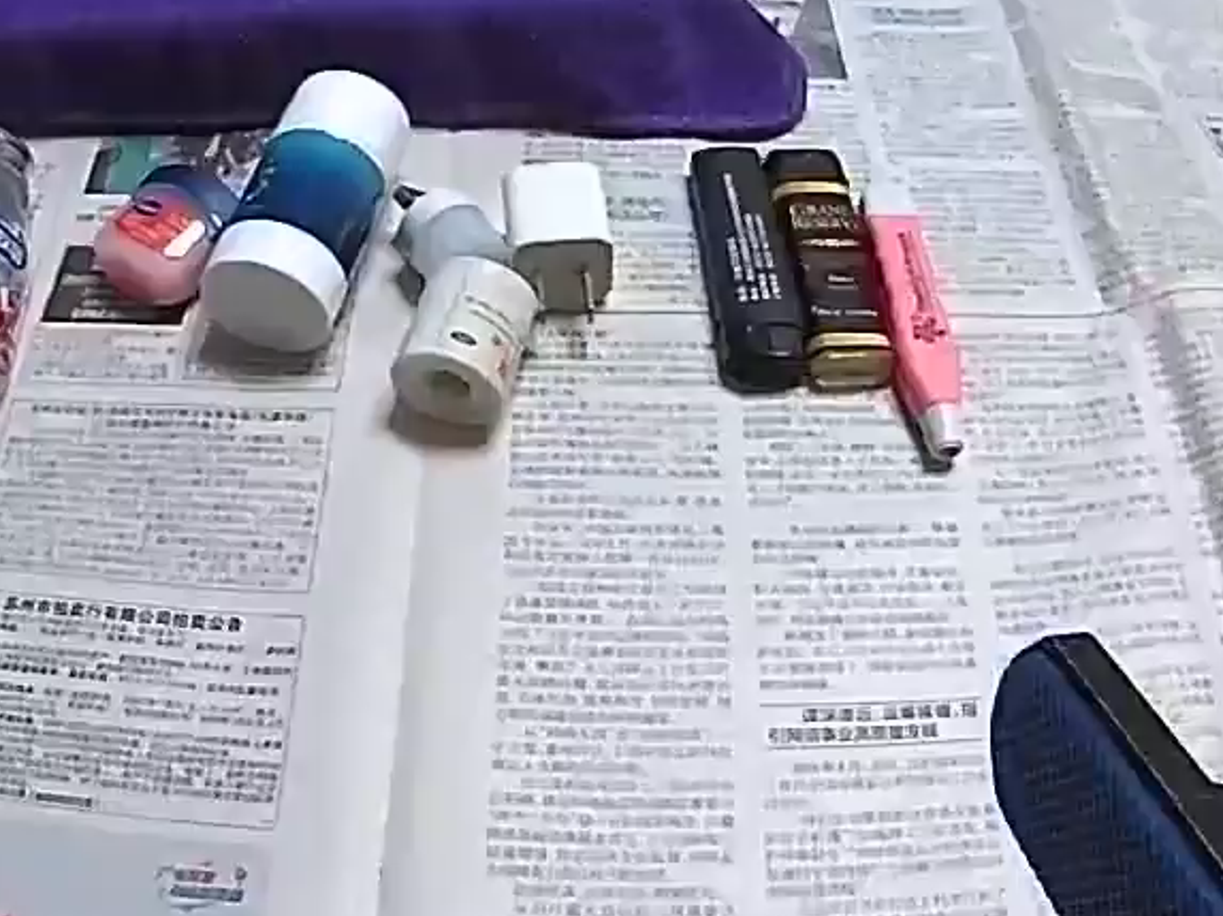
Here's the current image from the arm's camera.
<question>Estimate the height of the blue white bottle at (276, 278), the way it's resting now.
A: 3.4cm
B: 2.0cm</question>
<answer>A</answer>
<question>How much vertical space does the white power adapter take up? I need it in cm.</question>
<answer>2.4cm</answer>
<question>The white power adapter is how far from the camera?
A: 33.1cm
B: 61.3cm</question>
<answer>A</answer>
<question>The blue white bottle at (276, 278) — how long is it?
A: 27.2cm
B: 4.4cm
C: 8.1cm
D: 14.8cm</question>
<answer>C</answer>
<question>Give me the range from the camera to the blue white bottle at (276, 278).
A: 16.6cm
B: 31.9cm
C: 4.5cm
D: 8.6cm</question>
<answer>B</answer>
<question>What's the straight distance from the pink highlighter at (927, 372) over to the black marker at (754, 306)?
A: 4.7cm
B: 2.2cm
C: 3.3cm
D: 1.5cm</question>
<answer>A</answer>
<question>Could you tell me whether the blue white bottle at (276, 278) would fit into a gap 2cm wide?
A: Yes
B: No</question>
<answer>B</answer>
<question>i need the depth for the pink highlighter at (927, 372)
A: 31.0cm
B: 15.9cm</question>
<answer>A</answer>
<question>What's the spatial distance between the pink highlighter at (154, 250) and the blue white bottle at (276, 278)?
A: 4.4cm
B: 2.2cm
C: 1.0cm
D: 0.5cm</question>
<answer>A</answer>
